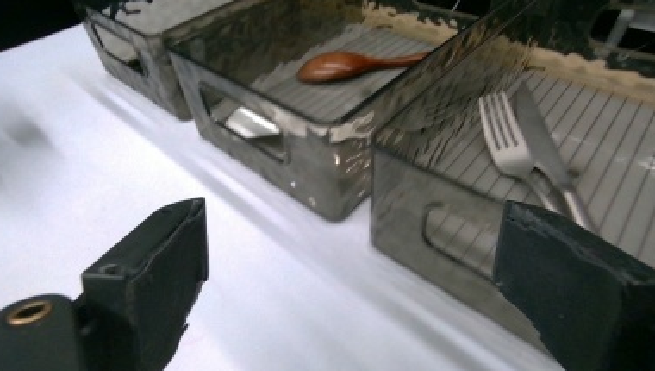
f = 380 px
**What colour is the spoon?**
Reddish brown

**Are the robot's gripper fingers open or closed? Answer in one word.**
Open

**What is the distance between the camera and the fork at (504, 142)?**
approximately 270 millimetres

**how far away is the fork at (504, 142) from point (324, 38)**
approximately 217 millimetres

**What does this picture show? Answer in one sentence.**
A dark gripper is held over a white surface in front of a row of see-through grey bins, with a wooden spoon in one and metal cutlery in another.

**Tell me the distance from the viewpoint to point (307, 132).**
approximately 187 millimetres

